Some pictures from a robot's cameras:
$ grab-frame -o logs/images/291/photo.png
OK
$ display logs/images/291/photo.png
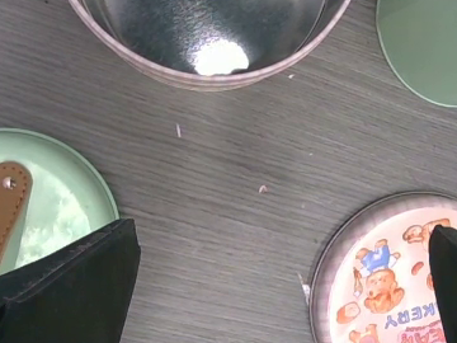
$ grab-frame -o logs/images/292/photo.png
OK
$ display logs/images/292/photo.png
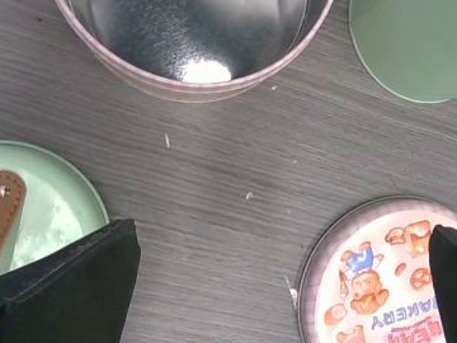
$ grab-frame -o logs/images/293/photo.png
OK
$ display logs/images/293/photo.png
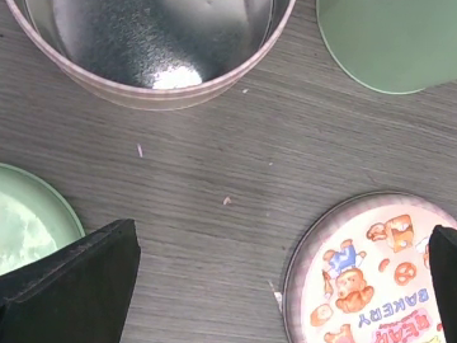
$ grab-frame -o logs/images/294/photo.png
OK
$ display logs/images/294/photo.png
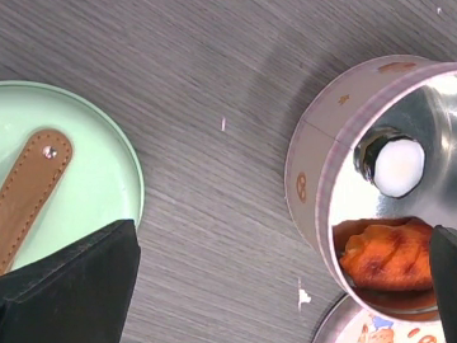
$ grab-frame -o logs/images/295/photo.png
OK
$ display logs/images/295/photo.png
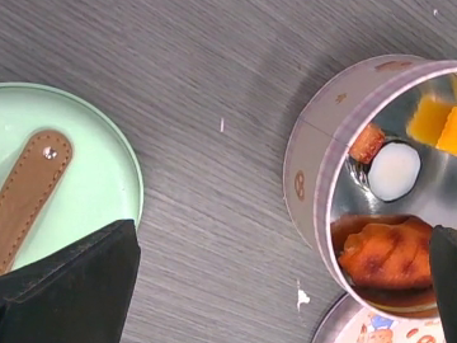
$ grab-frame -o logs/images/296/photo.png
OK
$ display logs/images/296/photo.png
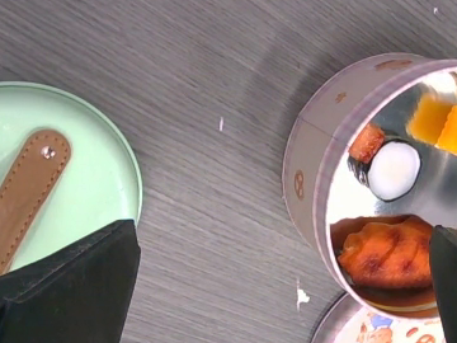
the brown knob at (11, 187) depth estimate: 8.8 inches.
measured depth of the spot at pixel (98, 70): 9.8 inches.
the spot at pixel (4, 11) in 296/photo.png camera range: 9.2 inches.
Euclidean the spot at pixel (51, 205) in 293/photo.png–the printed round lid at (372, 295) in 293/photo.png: 7.4 inches.
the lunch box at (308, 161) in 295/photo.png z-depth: 9.5 inches.
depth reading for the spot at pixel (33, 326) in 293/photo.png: 3.6 inches.
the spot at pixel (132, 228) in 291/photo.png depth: 5.9 inches.
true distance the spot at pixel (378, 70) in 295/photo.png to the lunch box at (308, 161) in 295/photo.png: 2.2 inches.
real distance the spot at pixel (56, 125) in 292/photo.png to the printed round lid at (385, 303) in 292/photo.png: 8.5 inches.
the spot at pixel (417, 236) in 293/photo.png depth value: 11.7 inches.
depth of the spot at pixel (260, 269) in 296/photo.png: 11.7 inches.
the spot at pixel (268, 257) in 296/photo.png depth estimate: 11.6 inches.
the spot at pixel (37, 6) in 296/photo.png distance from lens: 9.3 inches.
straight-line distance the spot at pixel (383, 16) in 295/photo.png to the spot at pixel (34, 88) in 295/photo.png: 7.2 inches.
